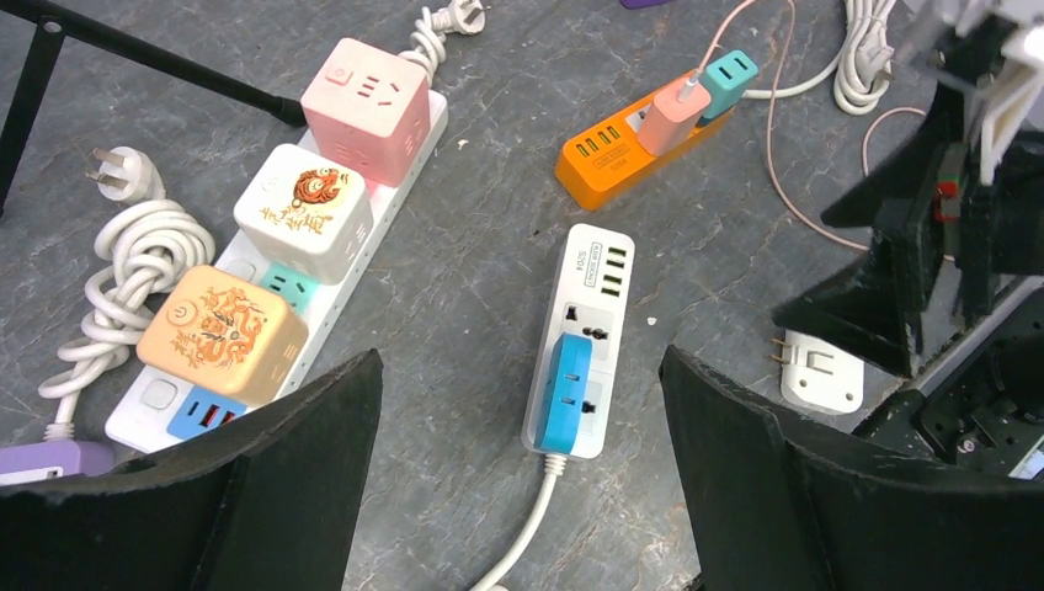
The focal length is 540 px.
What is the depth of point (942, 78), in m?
0.209
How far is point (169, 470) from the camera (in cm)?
7.0
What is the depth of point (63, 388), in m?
0.302
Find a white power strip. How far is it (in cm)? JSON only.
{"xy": [147, 409], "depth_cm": 30.2}
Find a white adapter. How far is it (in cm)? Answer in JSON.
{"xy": [820, 384], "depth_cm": 38.1}
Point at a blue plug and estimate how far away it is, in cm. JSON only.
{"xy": [570, 357], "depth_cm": 28.4}
